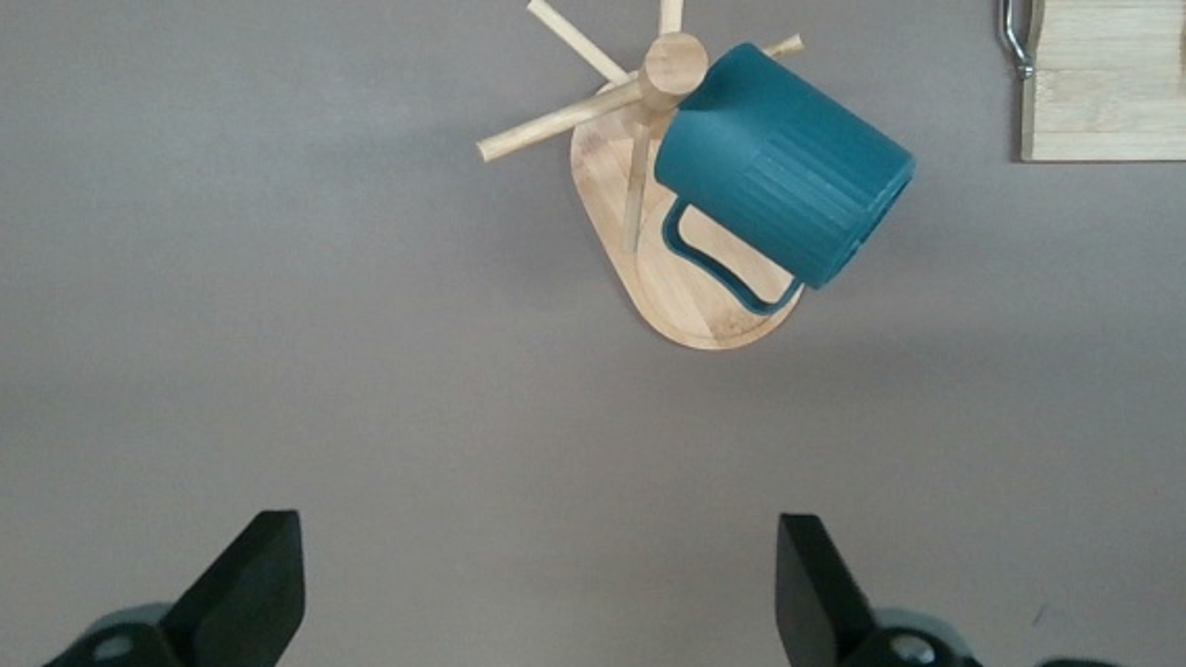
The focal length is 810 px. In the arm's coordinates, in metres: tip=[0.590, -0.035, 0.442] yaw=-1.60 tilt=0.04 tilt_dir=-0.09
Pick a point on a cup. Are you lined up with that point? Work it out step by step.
Cup: at (782, 167)
Where the gripper would land: (576, 311)
Offset right in the image ≈ 0.092 m
Offset up in the image ≈ 0.090 m
Image right, in the arm's axes = (cos(yaw), sin(yaw)) = (cos(-1.60), sin(-1.60)) = (-0.029, -1.000)
Image up, in the arm's axes = (-sin(yaw), cos(yaw)) = (1.000, -0.029)
Move = offset right × image right + offset up × image up = 0.092 × (-0.029, -1.000) + 0.090 × (1.000, -0.029) = (0.087, -0.095) m
New position = tip + move = (0.590, -0.035) + (0.087, -0.095) = (0.677, -0.130) m
Length of the move = √(0.087² + (-0.095)²) = 0.129 m
Lined up (within 0.02 m)? 0.129 ≥ 0.02, so no
